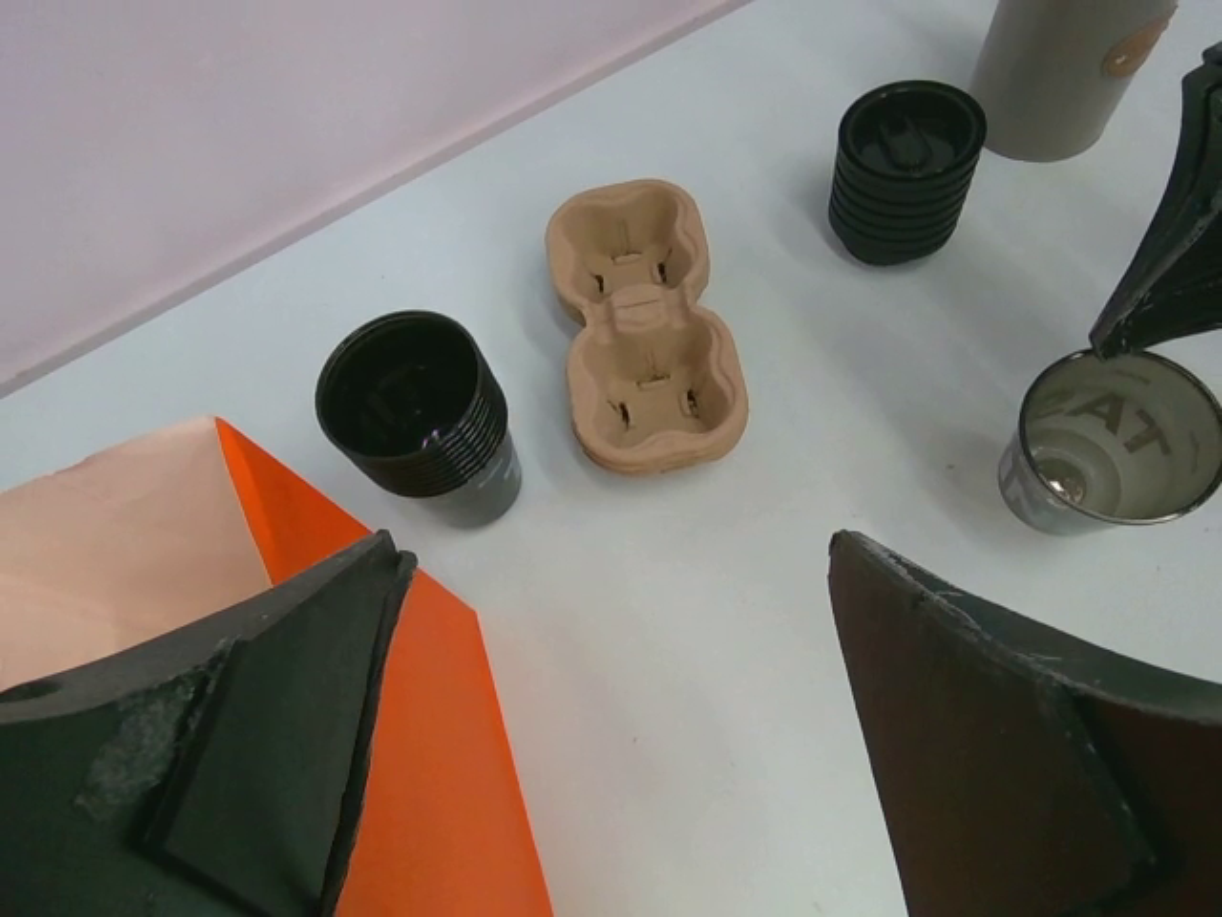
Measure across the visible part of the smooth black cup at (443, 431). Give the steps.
Actual size ≈ 13.9 cm
Edges: (348, 336), (512, 500)
Size in the image = √((512 − 348)² + (500 − 336)²) = 232 px
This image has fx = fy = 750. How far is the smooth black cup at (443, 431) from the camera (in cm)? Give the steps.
Distance from the camera = focal length × actual size ÷ size in the image = 750 × 13.9 ÷ 232 = 44.9 cm
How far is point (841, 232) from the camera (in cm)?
52.9
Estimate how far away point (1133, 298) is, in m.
0.336
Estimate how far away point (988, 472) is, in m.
0.464
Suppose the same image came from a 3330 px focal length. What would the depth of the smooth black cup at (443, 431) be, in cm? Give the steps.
Distance from the camera = focal length × actual size ÷ size in the image = 3330 × 13.9 ÷ 232 = 199.5 cm
